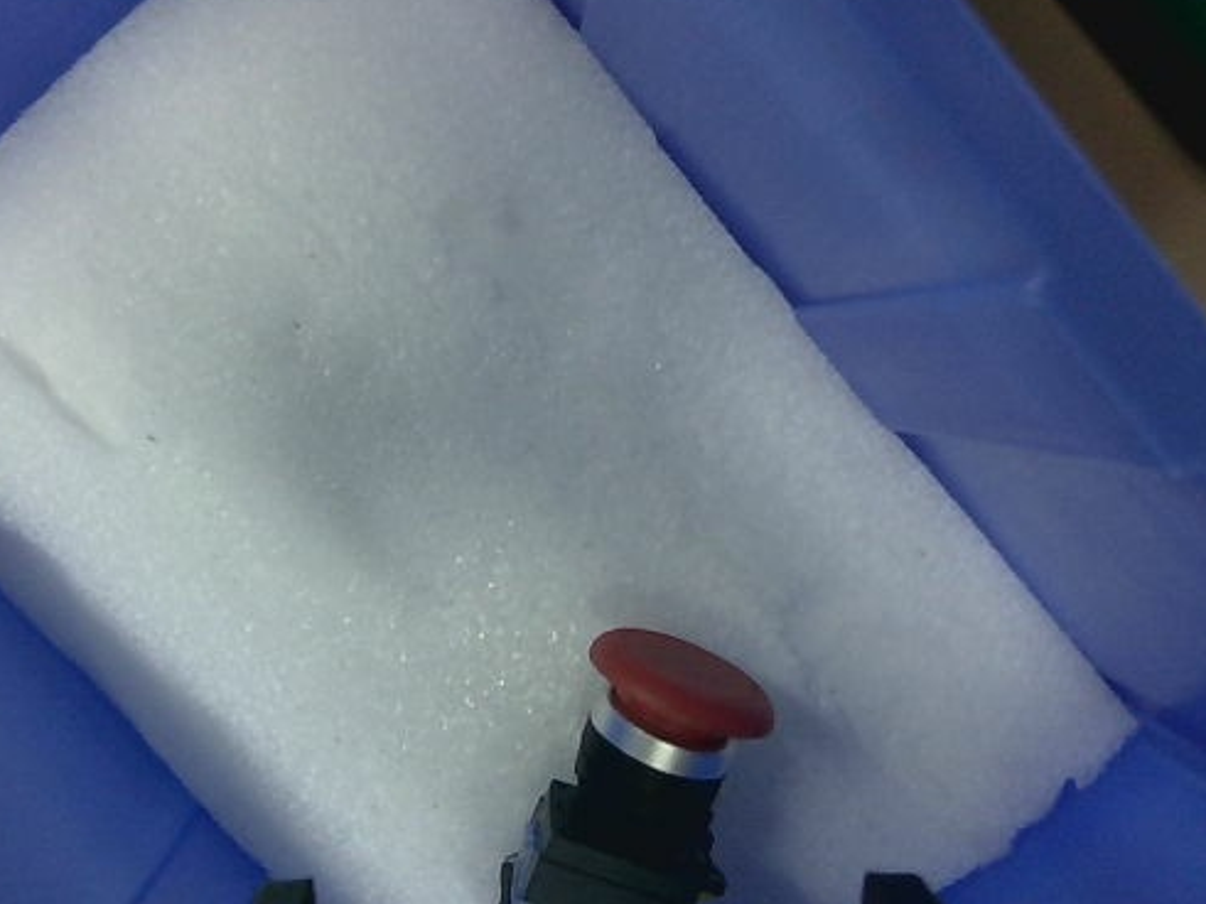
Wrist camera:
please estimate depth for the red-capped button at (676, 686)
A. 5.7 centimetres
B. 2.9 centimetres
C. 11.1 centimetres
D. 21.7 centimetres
D.
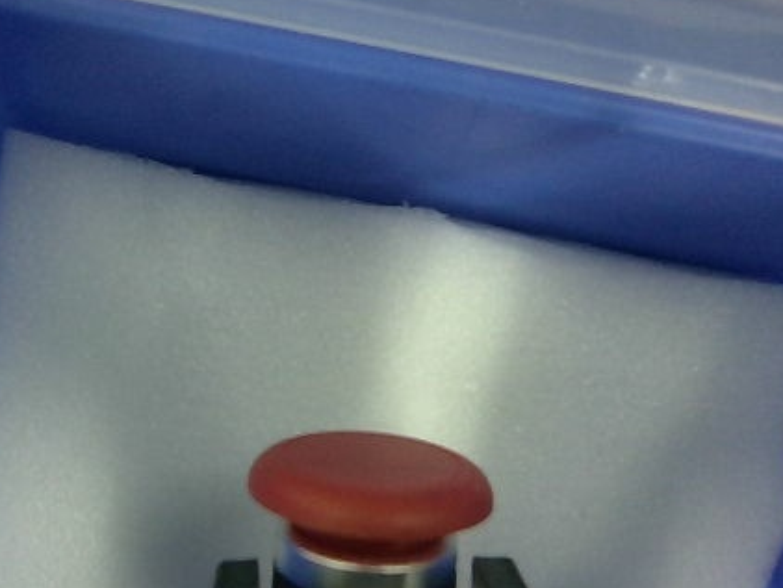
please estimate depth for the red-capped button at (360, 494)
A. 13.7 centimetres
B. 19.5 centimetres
A.
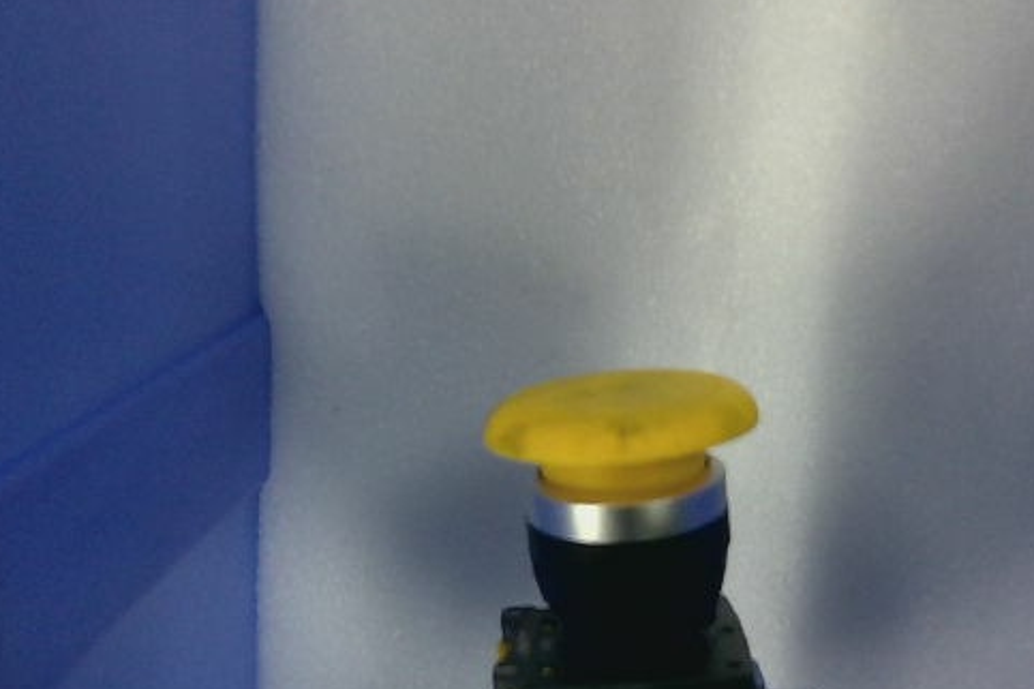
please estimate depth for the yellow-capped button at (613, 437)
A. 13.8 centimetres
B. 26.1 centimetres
A.
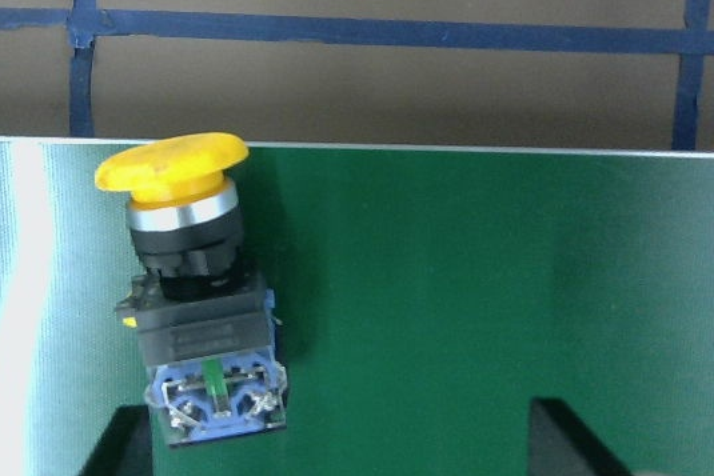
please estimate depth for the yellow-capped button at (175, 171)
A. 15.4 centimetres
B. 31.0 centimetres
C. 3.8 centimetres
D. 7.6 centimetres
A.
